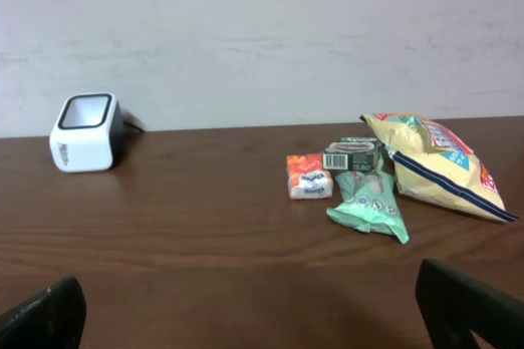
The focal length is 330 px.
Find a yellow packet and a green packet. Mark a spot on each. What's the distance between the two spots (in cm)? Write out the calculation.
Yellow packet: at (443, 176), depth ≈ 34.5 cm
Green packet: at (367, 212), depth ≈ 33.7 cm
Difference in the image plane ≈ 9.2 cm
Depth difference = 34.5 − 33.7 = 0.8 cm
Distance = √(difference in the image plane² + depth difference²) = √(9.2² + 0.8²) = 9.2 cm
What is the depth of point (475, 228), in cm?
35.4
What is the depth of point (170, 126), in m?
0.61
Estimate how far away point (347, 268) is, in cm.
31.5
